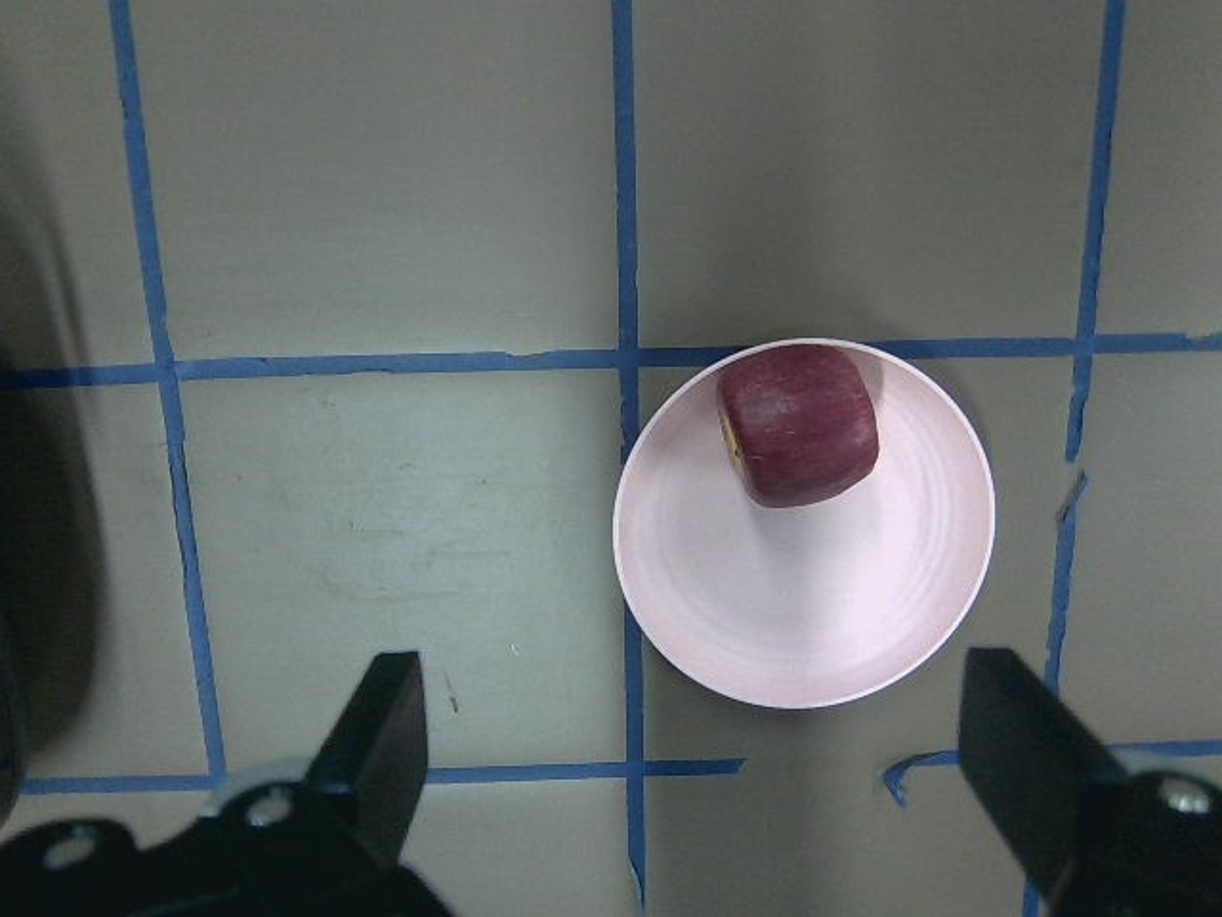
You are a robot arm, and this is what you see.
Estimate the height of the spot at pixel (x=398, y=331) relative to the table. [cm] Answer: 0.0
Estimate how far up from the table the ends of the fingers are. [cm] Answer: 31.9
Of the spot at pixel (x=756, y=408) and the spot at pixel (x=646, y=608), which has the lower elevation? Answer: spot at pixel (x=646, y=608)
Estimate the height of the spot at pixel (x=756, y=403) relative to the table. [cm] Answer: 7.3
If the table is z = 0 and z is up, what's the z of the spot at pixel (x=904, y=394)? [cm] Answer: 1.7
